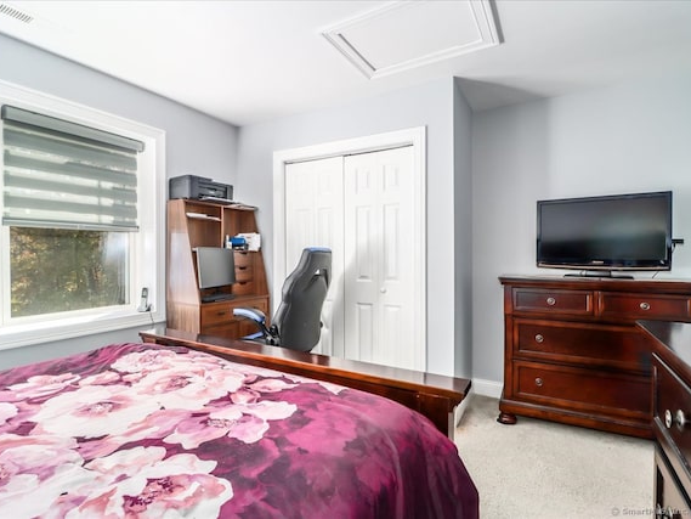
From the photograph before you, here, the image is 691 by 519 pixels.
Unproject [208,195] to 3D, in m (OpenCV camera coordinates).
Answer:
(-1.16, -0.54, 2.93)

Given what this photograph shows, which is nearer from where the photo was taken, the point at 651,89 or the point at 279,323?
the point at 279,323

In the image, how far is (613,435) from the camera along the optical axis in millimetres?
2397

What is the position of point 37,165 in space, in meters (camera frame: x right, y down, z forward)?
(-2.01, -0.61, 2.21)

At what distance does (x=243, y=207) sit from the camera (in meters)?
3.23

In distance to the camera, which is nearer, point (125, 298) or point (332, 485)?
point (332, 485)

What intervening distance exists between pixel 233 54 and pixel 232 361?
1.91 meters

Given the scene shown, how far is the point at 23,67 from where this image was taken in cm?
206

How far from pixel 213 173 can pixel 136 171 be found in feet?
2.31

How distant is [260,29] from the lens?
2.00 meters

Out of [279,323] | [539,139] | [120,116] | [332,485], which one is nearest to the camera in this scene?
[332,485]

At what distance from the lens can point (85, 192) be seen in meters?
2.45

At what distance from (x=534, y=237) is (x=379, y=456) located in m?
2.73

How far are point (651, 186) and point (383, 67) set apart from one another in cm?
214

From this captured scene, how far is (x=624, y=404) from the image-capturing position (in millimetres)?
2281

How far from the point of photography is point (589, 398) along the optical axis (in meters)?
2.36

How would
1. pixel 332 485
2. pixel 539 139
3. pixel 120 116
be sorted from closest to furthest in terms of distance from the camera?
pixel 332 485 < pixel 120 116 < pixel 539 139

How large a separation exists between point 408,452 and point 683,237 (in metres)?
2.85

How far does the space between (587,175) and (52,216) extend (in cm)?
392

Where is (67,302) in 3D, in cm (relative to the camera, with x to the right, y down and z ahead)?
(-198, 30, 243)

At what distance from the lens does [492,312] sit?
3175 mm

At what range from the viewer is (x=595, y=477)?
1969 mm

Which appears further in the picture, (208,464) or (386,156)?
(386,156)
